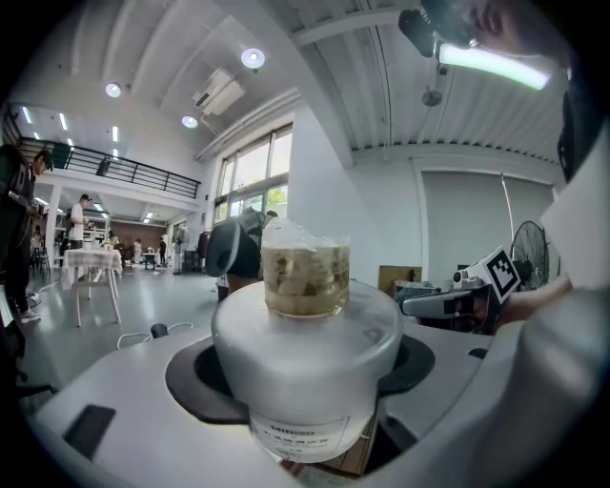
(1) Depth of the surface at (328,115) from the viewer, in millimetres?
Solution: 1264 mm
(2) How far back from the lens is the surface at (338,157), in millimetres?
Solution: 2051 mm
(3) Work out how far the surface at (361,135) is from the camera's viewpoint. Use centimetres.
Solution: 180.7 cm
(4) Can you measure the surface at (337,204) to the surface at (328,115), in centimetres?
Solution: 136.8 cm
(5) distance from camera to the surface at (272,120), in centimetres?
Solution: 336.1 cm
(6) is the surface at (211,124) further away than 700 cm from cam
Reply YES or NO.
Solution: NO
